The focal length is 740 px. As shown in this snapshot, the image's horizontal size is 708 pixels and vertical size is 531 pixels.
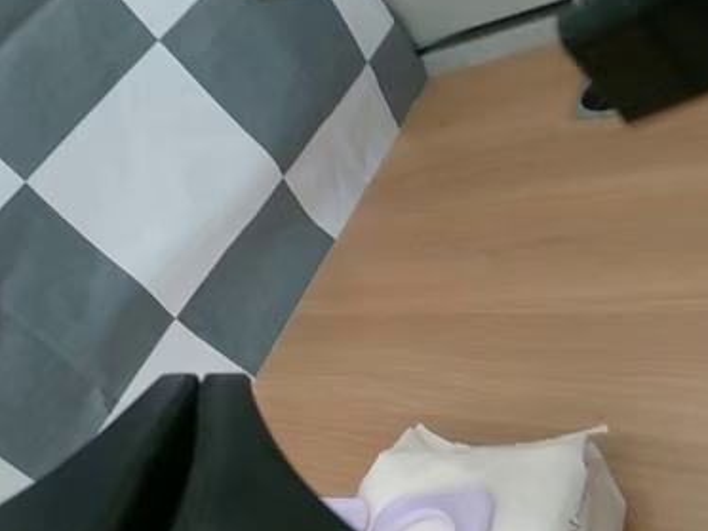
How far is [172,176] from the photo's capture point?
56.8 cm

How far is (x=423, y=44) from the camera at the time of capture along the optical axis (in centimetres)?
78.1

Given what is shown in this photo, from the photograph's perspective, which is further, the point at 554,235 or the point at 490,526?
the point at 554,235

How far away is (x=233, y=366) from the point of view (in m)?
0.59

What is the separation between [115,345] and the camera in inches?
21.01

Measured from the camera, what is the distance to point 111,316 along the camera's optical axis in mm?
534

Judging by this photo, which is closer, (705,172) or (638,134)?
(705,172)

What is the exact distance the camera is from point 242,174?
0.61 m

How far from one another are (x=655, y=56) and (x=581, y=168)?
46.4 cm

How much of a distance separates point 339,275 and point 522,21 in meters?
0.31

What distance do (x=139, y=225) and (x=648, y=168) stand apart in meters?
0.36

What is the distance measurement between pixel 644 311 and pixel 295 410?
24.6 cm

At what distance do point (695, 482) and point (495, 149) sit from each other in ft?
1.16

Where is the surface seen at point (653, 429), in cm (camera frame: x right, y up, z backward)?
(14.7, -8.1, -38.1)

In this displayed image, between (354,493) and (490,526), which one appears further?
(354,493)

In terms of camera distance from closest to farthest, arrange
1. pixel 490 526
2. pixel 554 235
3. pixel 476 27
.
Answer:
pixel 490 526 < pixel 554 235 < pixel 476 27

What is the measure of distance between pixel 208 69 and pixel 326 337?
237 mm

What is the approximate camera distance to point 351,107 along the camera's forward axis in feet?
2.31

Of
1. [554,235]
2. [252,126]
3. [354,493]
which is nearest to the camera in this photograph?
[354,493]

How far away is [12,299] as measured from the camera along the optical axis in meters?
0.49

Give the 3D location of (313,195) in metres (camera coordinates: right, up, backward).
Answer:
(-0.038, 0.064, -0.664)

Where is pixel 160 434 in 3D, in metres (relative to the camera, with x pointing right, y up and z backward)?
(-0.026, -0.022, -0.096)

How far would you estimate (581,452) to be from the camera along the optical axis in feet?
1.09
